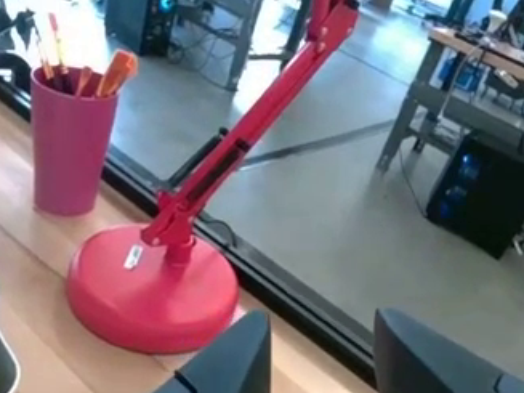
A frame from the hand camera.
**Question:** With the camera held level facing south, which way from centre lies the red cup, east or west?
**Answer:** east

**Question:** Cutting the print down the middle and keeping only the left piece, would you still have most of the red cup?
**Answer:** yes

